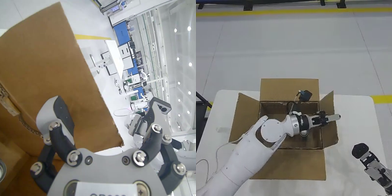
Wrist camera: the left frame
Checking the point at column 39, row 29 against the point at column 166, row 71, the farther from the camera turns out to be the point at column 166, row 71.
In this photo, of the point at column 140, row 54 and the point at column 159, row 19, the more distant one is the point at column 140, row 54.
The depth of the point at column 58, row 81 is 0.13m.
